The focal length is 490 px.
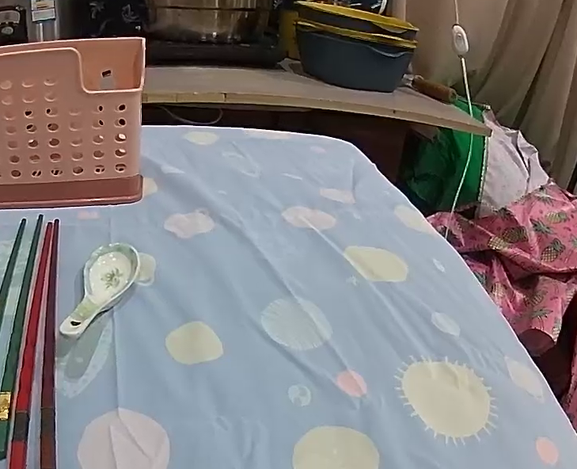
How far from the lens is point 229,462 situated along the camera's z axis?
0.215m

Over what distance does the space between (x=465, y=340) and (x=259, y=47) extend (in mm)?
739

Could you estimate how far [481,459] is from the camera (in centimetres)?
24.4

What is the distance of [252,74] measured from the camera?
87.5 cm

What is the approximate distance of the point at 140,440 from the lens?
0.216 m

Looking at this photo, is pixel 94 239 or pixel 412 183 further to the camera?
pixel 412 183

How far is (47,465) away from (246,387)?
11.5 centimetres

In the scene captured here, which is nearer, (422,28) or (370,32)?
(370,32)

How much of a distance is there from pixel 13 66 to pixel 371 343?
1.126ft

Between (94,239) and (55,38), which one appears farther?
(55,38)

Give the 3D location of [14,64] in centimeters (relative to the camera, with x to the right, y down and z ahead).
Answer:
(-20.7, -15.1, 33.9)

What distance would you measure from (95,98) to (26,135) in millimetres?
67

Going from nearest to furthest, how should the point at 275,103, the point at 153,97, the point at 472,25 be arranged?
the point at 153,97, the point at 275,103, the point at 472,25

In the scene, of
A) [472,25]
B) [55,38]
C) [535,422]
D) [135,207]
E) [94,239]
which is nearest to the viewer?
[535,422]

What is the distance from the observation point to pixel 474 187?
98.2 cm

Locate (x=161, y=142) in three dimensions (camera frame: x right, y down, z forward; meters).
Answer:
(-0.144, -0.112, 0.565)

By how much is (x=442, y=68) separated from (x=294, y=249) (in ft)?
3.484

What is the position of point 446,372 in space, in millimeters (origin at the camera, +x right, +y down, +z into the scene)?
(106, 83, 301)

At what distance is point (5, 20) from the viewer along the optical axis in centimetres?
80.6

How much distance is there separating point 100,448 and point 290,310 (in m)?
0.158

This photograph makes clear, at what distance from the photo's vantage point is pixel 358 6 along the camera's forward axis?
1.146 meters

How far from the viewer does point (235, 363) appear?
0.273m

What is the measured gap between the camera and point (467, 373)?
305 millimetres
